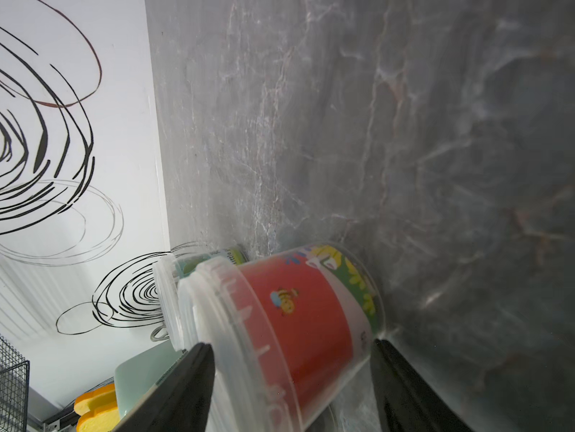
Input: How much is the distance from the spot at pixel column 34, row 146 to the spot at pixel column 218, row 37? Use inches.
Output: Approximately 15.4 inches.
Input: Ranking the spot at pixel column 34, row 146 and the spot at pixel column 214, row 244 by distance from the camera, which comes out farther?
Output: The spot at pixel column 34, row 146.
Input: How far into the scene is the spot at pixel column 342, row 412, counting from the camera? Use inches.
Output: Approximately 5.5 inches.
